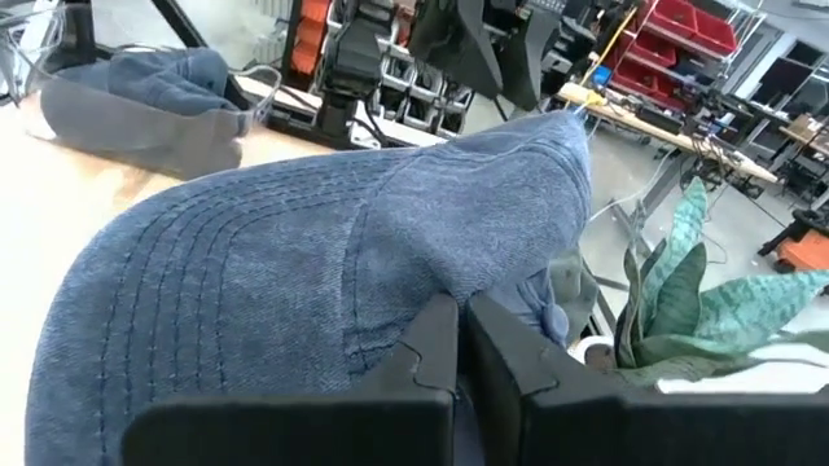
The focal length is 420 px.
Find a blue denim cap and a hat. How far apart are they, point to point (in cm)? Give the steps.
Blue denim cap: pixel (131, 102), depth ~ 42.3 cm
Hat: pixel (205, 315), depth ~ 12.1 cm
Offset in the image plane ~ 28.2 cm
Depth offset = 42.3 - 12.1 = 30.2 cm
Total distance = sqrt(offset in the image plane**2 + depth offset**2) = sqrt(28.2**2 + 30.2**2) = 41.3 cm
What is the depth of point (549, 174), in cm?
12.6
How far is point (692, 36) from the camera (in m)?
3.492
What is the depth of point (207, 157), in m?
0.471
